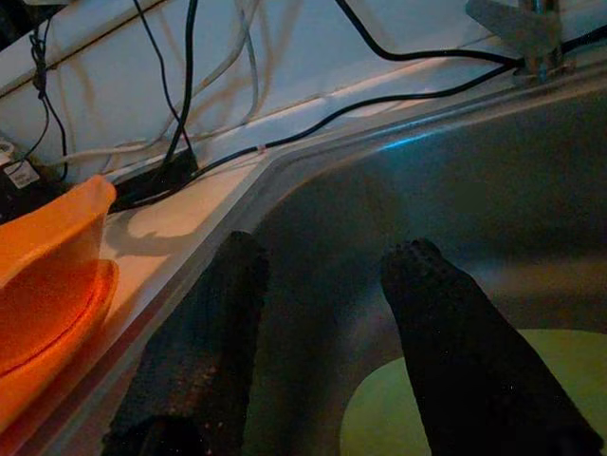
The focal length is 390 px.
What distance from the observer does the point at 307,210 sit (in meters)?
0.324

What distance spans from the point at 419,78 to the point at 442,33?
1.73 inches

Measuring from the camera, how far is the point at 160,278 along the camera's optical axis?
0.859ft

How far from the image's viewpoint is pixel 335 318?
330 mm

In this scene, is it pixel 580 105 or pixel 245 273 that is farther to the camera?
pixel 580 105

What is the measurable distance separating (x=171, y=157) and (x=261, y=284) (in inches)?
15.86

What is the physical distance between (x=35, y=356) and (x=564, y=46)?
454 millimetres

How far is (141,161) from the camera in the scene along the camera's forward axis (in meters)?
0.529

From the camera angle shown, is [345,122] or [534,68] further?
[345,122]

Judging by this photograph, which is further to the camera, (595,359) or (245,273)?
(595,359)

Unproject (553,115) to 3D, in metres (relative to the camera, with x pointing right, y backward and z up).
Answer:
(0.185, -0.275, 0.076)

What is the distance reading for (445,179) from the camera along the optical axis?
0.322 metres

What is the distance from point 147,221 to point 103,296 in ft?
0.626

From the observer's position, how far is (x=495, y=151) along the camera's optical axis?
29.9cm

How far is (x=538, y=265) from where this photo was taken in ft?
1.103

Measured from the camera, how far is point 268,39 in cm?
41.0

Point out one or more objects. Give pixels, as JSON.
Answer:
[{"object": "green plate", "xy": [387, 414]}]

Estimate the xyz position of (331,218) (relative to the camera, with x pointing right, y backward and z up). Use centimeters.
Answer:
(2.5, -33.3, 0.0)
